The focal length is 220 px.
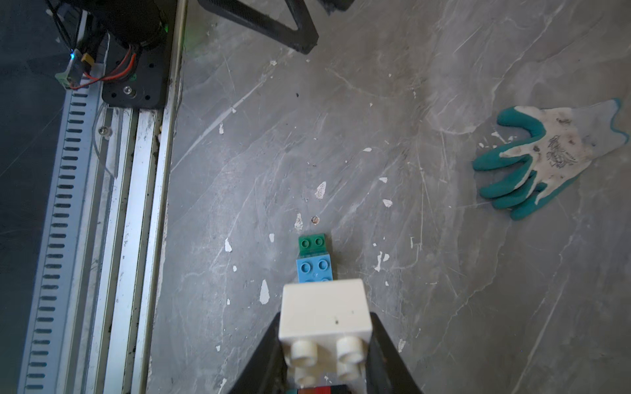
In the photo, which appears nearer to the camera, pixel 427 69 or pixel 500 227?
pixel 500 227

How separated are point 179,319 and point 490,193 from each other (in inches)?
16.46

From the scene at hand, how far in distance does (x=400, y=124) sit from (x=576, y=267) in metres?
0.305

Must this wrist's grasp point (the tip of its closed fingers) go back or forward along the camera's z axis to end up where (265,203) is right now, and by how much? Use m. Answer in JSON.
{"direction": "forward", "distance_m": 0.194}

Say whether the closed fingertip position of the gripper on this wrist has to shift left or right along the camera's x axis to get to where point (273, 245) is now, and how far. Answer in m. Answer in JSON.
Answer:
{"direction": "left", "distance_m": 0.062}

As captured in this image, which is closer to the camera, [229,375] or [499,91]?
[229,375]

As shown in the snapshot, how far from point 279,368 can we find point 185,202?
26.7cm

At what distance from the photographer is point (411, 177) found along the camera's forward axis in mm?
306

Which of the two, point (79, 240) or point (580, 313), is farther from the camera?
point (580, 313)

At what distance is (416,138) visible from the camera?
0.312 m

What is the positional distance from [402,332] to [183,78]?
1.404ft

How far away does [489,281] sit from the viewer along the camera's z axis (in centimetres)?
29.7

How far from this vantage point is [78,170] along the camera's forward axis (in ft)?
0.910

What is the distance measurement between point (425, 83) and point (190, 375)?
18.48 inches

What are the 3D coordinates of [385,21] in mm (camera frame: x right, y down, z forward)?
(93, -246, 332)

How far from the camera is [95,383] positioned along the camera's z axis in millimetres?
253

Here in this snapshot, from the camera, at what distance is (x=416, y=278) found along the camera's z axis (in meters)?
0.291

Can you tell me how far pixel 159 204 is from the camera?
0.280 m

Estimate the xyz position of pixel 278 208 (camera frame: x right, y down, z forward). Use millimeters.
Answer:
(-57, 13, 289)

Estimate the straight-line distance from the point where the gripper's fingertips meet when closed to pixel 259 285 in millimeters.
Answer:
205

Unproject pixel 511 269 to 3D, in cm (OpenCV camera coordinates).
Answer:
(25.6, 8.9, 30.0)

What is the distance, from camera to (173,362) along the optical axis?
26.2cm

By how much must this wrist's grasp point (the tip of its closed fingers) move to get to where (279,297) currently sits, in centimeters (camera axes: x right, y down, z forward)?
(-5.4, 6.5, 18.2)

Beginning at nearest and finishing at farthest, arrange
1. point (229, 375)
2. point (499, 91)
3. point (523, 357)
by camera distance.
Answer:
1. point (229, 375)
2. point (523, 357)
3. point (499, 91)

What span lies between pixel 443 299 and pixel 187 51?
0.467m

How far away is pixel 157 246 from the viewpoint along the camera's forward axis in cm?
27.4

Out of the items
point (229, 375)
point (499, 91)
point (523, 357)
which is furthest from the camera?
point (499, 91)
